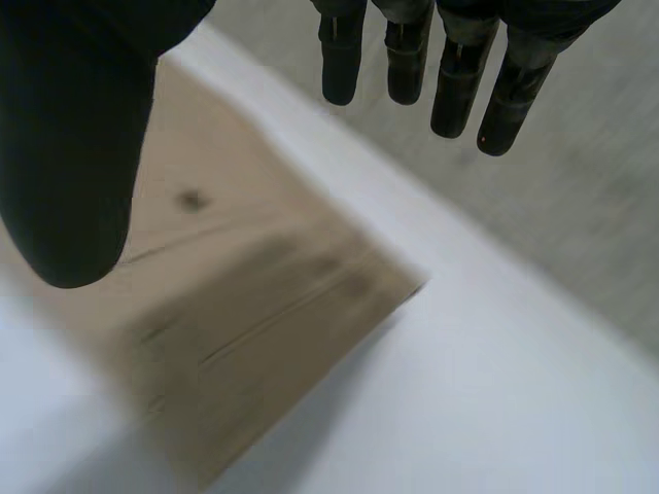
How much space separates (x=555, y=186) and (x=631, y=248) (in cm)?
11.9

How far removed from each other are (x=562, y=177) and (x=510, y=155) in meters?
0.071

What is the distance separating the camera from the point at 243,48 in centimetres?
68.5

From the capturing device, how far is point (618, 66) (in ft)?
1.554

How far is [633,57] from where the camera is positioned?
46.6 centimetres

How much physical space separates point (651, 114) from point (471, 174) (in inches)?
8.27

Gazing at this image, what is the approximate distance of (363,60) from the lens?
0.603 m

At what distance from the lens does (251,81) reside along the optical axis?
2.012 feet

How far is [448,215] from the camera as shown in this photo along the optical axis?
1.950 feet

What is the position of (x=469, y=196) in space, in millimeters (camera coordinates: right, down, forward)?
(205, -68, 580)

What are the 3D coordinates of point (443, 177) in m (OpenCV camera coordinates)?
(0.171, -0.096, 0.590)

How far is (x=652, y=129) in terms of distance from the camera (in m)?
0.472

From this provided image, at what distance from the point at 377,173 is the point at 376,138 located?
56 millimetres

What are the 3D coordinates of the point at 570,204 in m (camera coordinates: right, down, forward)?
(0.320, -0.051, 0.526)

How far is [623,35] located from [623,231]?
0.231 meters

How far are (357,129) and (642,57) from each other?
0.358 m

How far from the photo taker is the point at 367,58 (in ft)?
1.972

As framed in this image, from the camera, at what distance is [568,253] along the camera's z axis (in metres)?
0.539
